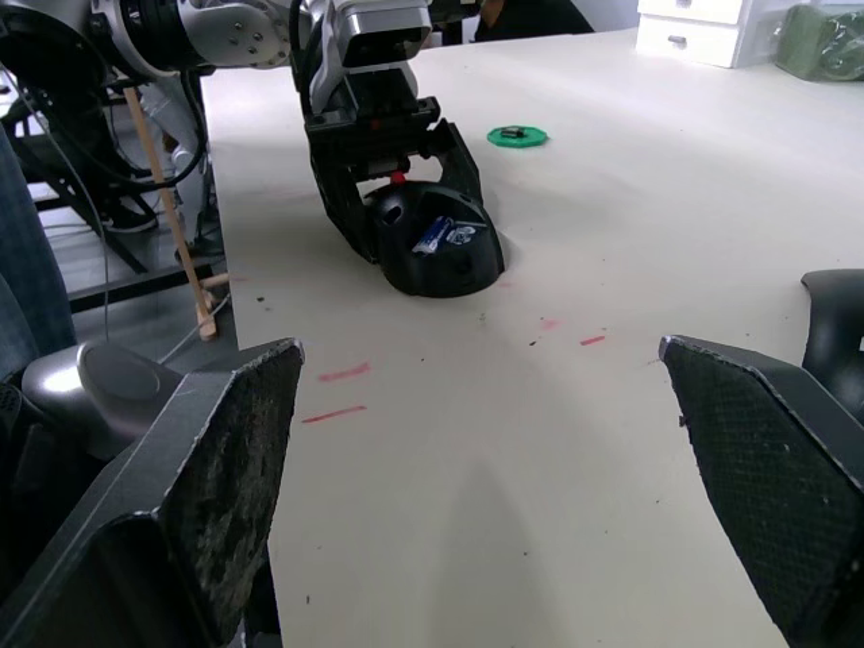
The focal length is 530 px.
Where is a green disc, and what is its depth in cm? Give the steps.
Pixel: (508, 135)
Opposite edges: (488, 137), (547, 137)
Size in pixels = 547 - 488 = 59 px
Physical size ≈ 5.1 cm
Depth = focal length * physical size / size in pixels = 530 * 5.1 / 59 = 45.8 cm
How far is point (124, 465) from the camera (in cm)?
6.0
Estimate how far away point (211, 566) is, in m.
0.063
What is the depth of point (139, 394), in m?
0.392
